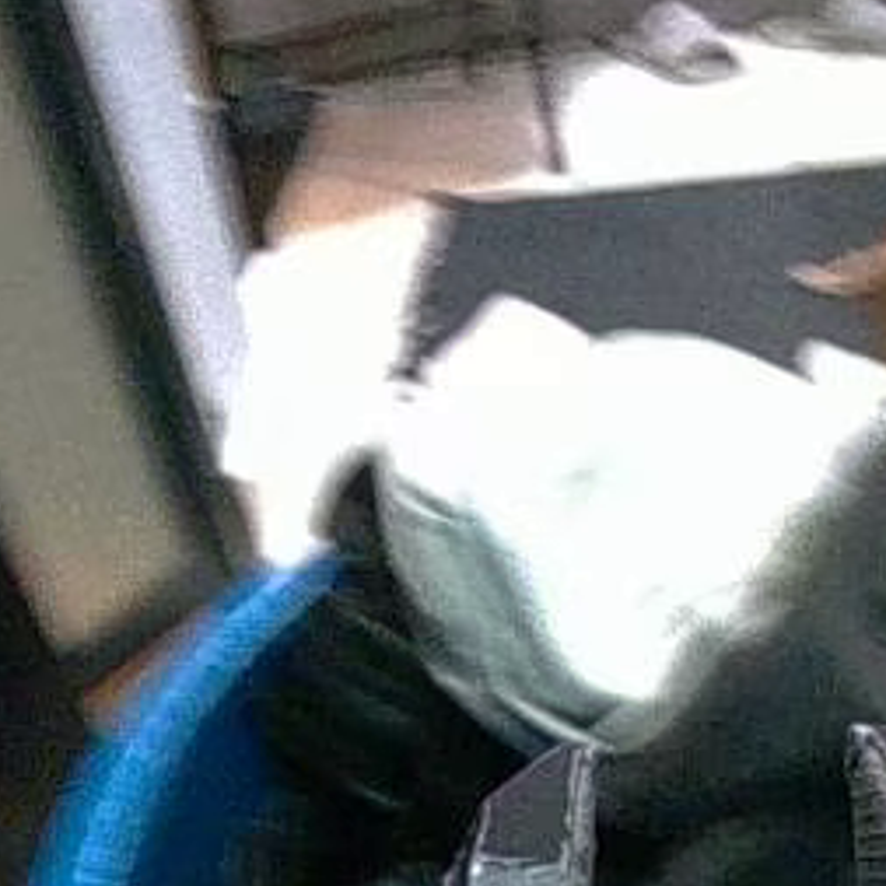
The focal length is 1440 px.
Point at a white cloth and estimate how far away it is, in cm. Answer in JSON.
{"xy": [597, 506], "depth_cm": 29.7}
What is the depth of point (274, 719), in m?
0.329
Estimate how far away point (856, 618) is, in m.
0.254
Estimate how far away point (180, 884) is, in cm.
30.5
